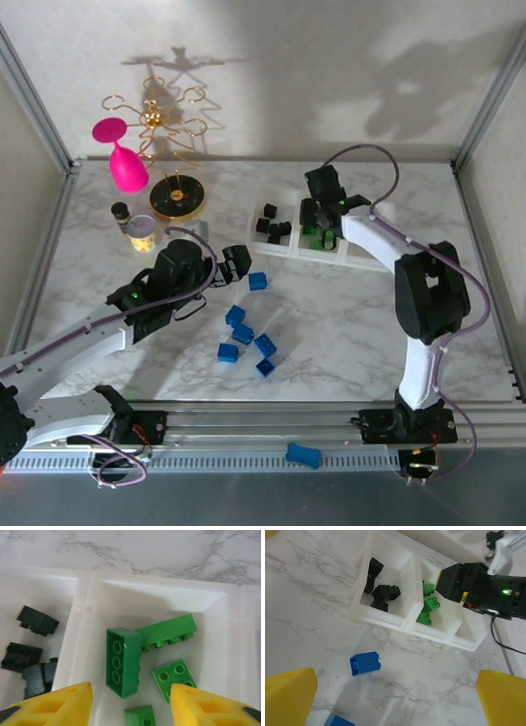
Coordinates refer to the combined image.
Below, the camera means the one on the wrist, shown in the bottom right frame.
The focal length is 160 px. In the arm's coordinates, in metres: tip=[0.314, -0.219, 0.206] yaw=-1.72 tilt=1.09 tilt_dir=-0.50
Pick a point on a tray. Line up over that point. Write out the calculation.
Tray: pixel (387, 622)
Going straight down, the gripper lands at: (325, 693)
Gap right in the picture: about 0.081 m
Gap up in the picture: about 0.133 m
Picture right, in the arm's axes = (cos(yaw), sin(yaw)) = (cos(-1.72), sin(-1.72)) = (-0.149, -0.989)
Picture up, in the arm's axes = (-sin(yaw), cos(yaw)) = (0.989, -0.149)
Move = gap right * picture right + gap up * picture up = 0.081 * (-0.149, -0.989) + 0.133 * (0.989, -0.149) = (0.119, -0.100) m
Goal = tip + move = (0.314, -0.219) + (0.119, -0.100) = (0.433, -0.319) m
Length of the move = sqrt(0.119^2 + (-0.100)^2) = 0.155 m
Lined up already (within 0.02 m)? 0.155 >= 0.02, so no
